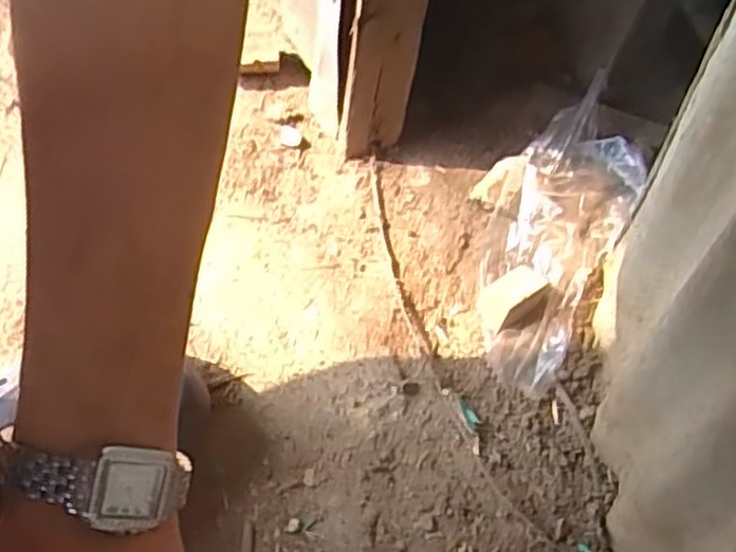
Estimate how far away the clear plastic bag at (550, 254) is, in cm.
58.2
